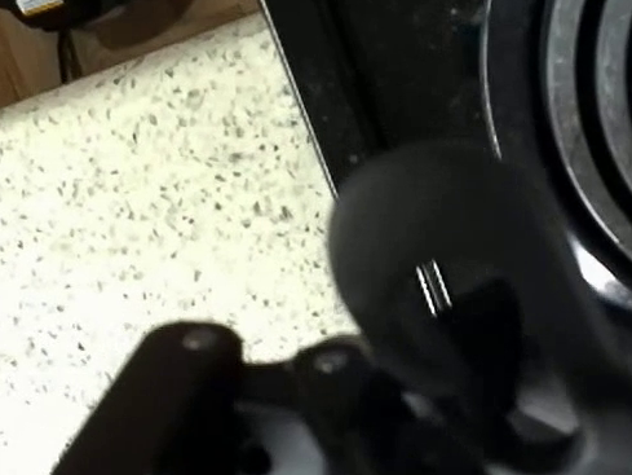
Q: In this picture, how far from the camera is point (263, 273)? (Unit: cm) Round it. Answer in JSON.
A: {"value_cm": 36}
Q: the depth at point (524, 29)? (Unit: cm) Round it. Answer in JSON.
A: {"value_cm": 25}
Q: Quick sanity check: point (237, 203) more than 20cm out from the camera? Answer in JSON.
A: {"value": true}
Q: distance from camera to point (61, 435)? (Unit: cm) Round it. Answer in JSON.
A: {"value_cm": 42}
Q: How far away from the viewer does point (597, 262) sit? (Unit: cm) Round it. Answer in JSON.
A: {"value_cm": 27}
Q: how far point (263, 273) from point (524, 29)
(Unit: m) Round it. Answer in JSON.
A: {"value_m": 0.15}
